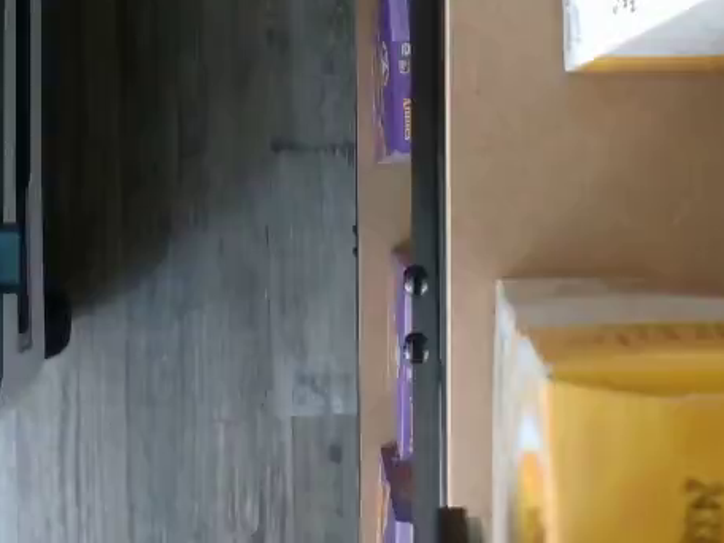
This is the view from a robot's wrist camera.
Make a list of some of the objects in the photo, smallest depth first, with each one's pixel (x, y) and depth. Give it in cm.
- purple box: [404, 302]; 69.5 cm
- purple box: [396, 500]; 73.5 cm

